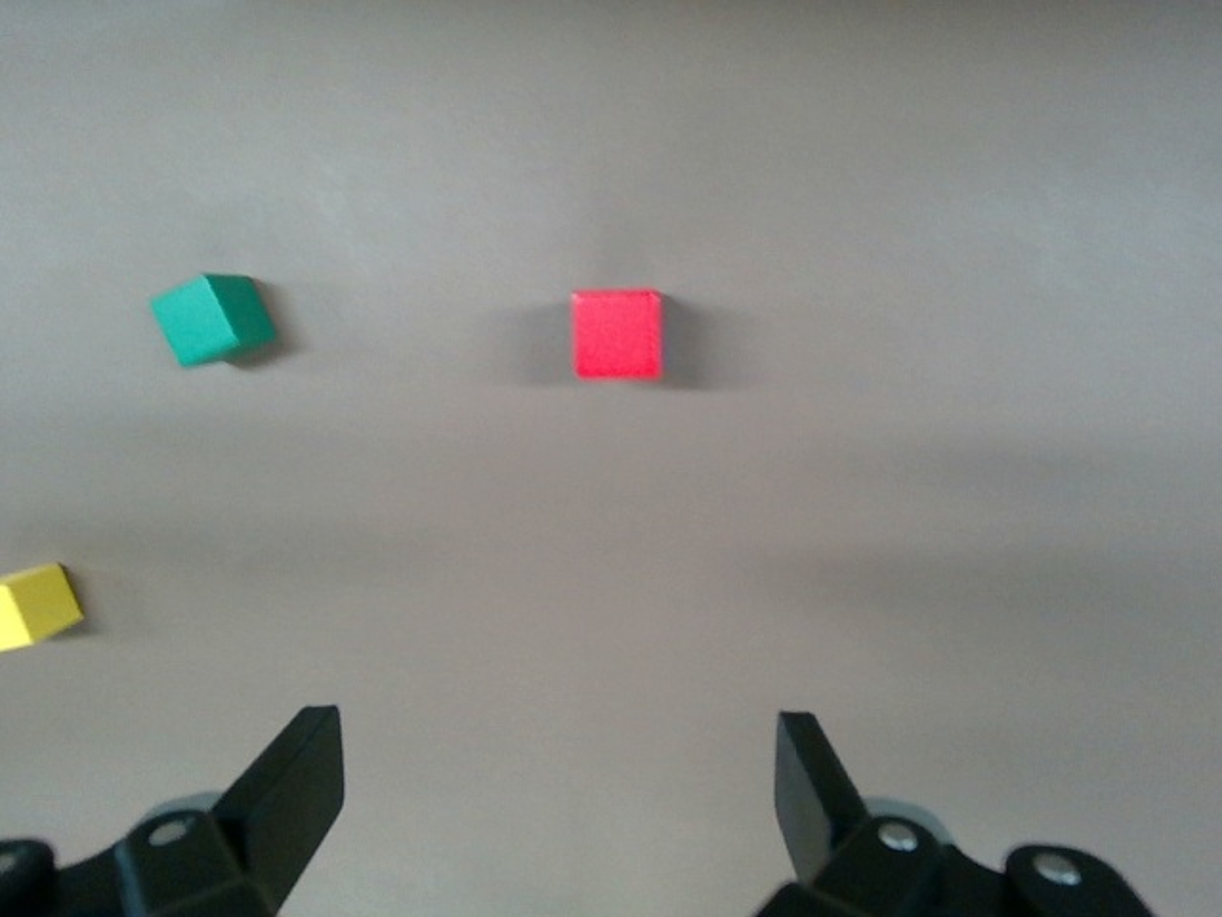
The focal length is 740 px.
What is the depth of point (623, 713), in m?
0.574
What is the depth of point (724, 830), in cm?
58.7
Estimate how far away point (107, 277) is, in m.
0.544
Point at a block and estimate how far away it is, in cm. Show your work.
Pixel: (214, 319)
Opposite edges: (167, 339), (258, 298)
Apparent size = √((258 − 167)² + (339 − 298)²) = 100 px
Physical size ≈ 6.5 cm
Distance from the camera = focal length × physical size / apparent size = 740 × 6.5 / 100 = 48.1 cm
